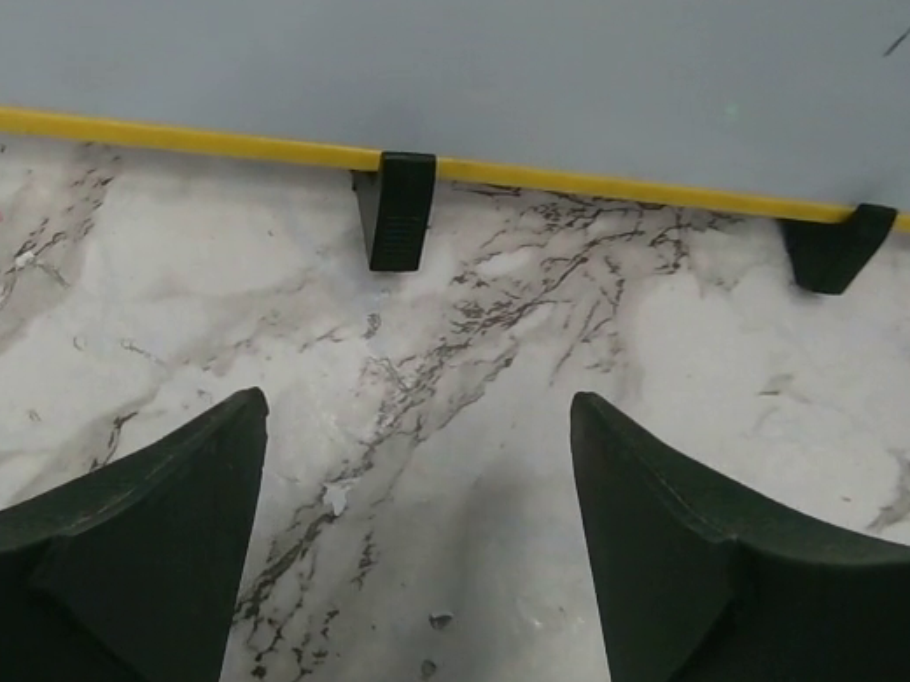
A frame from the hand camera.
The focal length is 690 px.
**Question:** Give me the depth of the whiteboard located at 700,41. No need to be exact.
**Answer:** Approx. 16 cm.

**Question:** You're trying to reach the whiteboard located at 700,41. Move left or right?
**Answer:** Right.

